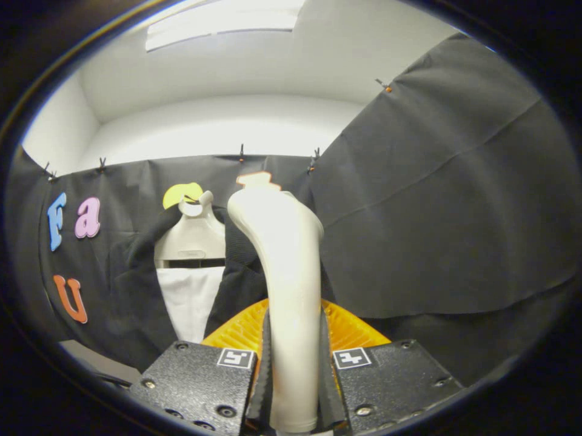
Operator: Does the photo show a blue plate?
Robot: no
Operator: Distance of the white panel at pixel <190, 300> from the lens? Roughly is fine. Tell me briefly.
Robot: Somewhere near 250 mm.
